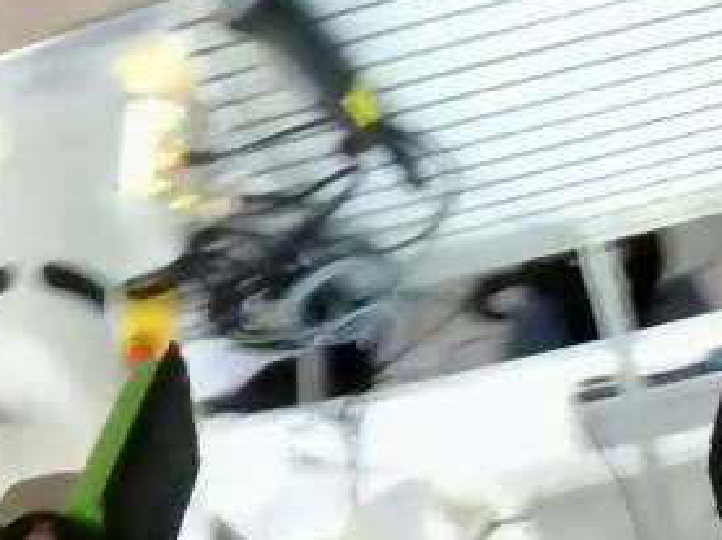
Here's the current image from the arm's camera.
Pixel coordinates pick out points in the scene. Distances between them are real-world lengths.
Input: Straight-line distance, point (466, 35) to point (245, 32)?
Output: 7.1 in
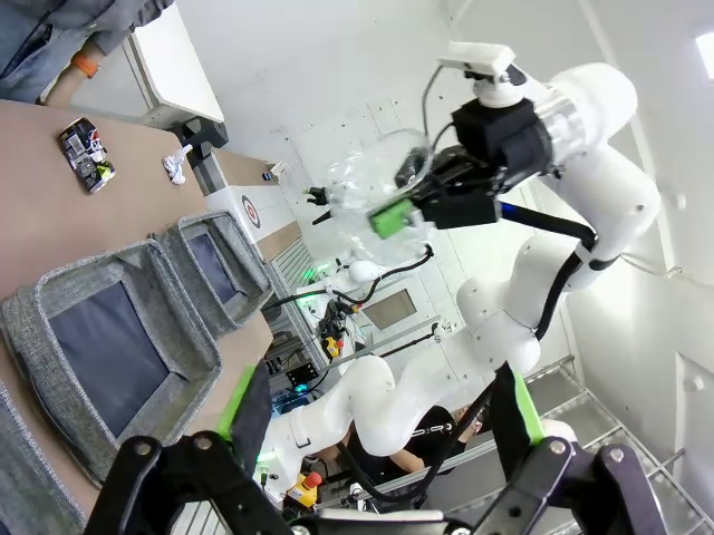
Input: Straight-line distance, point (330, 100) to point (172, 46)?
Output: 94.3 in
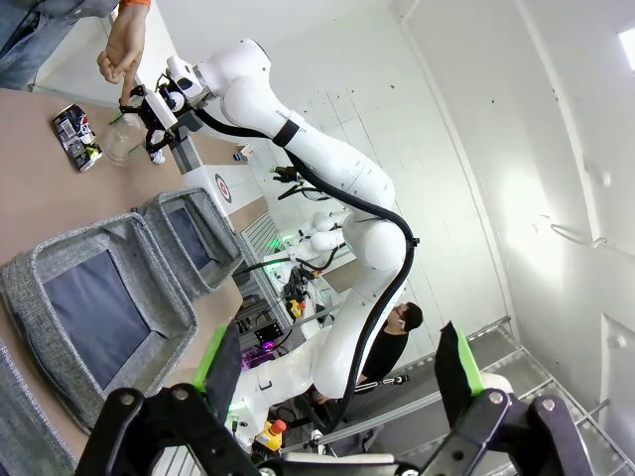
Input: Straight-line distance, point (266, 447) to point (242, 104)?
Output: 35.9 in
